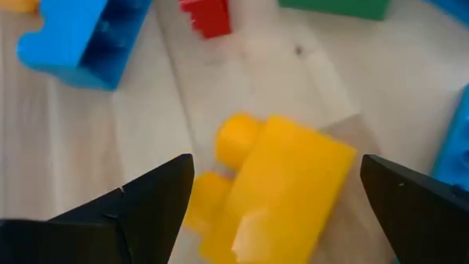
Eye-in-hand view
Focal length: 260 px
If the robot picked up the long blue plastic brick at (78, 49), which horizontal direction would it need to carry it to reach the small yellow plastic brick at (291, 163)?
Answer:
right
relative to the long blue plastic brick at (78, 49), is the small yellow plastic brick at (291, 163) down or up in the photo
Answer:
down
